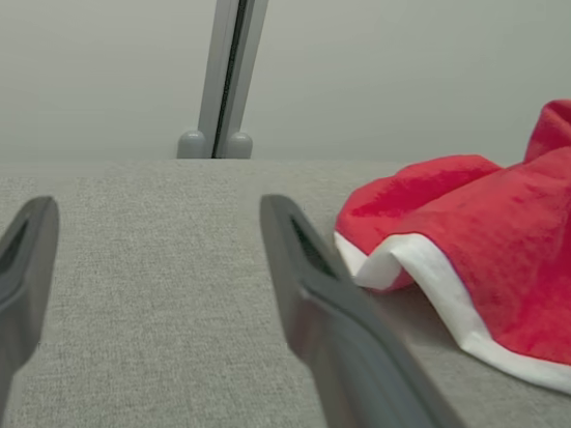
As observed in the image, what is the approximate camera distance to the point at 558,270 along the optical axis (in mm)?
298

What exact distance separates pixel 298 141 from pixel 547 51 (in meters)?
0.41

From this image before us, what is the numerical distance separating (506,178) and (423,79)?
1.874 feet

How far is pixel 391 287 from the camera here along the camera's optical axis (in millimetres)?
283

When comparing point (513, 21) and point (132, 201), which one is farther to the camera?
point (513, 21)

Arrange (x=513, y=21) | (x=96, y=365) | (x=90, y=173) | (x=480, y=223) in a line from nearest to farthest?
(x=96, y=365)
(x=480, y=223)
(x=90, y=173)
(x=513, y=21)

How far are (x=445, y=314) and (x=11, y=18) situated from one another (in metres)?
0.56

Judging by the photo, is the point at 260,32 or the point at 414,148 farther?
the point at 414,148

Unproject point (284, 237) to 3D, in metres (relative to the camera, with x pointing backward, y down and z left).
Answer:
(-0.094, 0.004, 0.001)

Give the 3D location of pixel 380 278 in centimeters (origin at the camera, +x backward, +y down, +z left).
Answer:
(-27.5, 3.2, -4.5)

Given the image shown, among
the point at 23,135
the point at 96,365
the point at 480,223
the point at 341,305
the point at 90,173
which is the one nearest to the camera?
the point at 341,305

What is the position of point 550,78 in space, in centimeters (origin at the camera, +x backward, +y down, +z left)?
(-89.2, -21.7, -41.1)

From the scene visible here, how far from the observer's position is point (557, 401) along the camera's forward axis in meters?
0.26

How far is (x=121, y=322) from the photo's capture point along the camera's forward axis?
230mm

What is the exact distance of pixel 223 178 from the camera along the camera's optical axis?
38.3cm

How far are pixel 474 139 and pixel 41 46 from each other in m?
0.69

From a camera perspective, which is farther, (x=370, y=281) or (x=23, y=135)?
(x=23, y=135)

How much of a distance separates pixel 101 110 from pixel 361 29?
375 millimetres

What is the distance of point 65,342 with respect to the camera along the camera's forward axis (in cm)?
21.3

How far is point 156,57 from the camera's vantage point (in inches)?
25.38

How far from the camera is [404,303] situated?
28.8 centimetres

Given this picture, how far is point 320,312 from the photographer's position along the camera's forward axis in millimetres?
82
